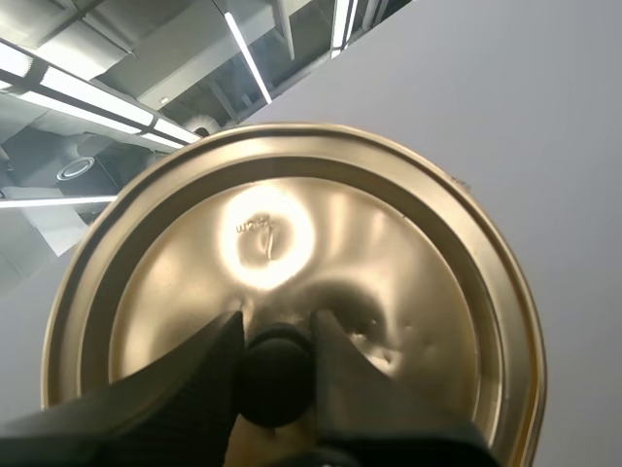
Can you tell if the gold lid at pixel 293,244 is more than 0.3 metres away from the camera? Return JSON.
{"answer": false}
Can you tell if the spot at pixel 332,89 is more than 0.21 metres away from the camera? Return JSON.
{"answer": true}
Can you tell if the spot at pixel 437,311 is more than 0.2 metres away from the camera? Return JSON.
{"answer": false}
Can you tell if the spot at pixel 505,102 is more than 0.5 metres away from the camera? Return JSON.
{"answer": false}
